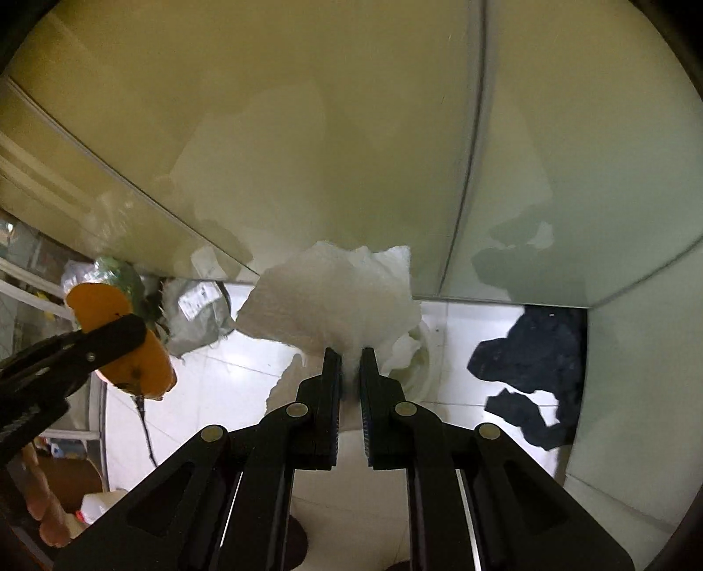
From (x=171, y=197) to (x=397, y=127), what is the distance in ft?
0.756

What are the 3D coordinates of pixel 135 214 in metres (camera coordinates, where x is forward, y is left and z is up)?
(0.269, 0.274, 0.101)

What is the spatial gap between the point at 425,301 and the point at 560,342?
12.02 inches

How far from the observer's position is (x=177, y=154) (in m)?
0.161

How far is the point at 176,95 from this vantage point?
10.5cm

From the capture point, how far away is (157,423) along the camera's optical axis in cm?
59.6

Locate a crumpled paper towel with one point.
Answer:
(334,298)

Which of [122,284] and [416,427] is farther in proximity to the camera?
[122,284]

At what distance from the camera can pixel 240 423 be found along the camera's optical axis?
21.23 inches

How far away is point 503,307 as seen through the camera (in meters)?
0.470

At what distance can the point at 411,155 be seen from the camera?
0.489 feet

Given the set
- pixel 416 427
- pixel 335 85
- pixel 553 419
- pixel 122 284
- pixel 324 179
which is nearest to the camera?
pixel 416 427

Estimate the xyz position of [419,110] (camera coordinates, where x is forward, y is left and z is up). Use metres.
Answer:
(0.113, -0.040, 0.094)

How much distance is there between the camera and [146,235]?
346 mm

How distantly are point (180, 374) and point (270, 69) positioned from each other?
74.6 centimetres

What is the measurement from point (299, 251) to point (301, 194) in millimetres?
134

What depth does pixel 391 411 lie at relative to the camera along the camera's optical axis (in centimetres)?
7.3

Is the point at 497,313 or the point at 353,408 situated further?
the point at 497,313
